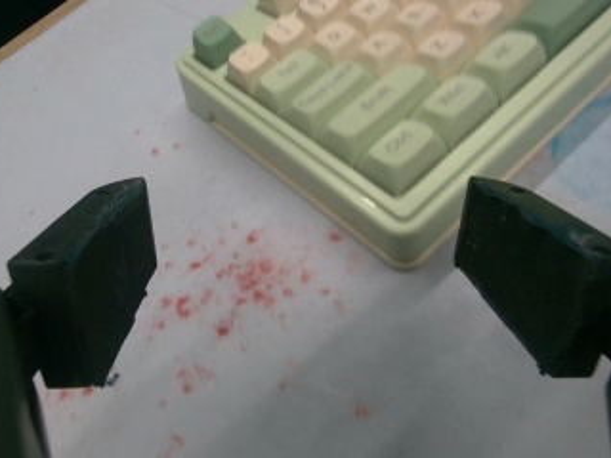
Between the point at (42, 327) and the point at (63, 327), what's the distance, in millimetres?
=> 4 mm.
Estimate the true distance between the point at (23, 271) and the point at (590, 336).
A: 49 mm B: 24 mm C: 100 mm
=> C
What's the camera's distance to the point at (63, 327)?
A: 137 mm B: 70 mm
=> B
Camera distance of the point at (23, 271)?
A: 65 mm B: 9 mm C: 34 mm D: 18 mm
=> A
